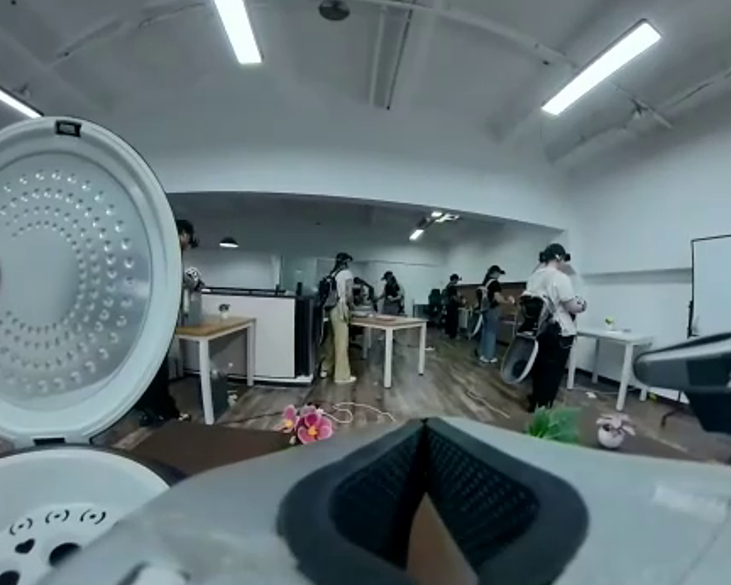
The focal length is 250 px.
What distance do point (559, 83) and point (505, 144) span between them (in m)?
1.17

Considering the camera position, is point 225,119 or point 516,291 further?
point 516,291

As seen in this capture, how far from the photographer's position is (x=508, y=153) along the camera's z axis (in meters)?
2.79

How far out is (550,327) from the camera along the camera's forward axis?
1.74 meters

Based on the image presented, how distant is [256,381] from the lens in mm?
2704

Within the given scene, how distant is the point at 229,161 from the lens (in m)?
2.73

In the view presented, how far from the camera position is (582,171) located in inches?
100.50

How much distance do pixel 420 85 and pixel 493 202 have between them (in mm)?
1639

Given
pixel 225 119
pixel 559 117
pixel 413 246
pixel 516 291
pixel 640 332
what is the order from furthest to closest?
1. pixel 413 246
2. pixel 516 291
3. pixel 225 119
4. pixel 559 117
5. pixel 640 332

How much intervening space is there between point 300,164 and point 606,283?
396.1cm

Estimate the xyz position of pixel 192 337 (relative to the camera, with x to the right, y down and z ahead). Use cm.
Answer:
(-125.8, 31.5, 173.0)

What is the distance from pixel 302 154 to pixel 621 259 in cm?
391.9

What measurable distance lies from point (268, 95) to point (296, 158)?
949 mm

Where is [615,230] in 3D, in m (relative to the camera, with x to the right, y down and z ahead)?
(2.925, -0.765, 2.111)

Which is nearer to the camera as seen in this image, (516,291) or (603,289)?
(603,289)

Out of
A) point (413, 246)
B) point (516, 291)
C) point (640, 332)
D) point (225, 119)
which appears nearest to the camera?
point (640, 332)

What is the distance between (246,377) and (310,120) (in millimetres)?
2970

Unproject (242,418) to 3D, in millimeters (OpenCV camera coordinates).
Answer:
(-1027, 1010, 1940)

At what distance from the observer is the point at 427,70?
6.971 feet

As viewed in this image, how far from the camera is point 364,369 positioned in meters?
3.40

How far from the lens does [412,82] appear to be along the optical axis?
231.8 cm

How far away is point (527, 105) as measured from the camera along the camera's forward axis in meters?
2.09

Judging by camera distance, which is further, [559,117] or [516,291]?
[516,291]
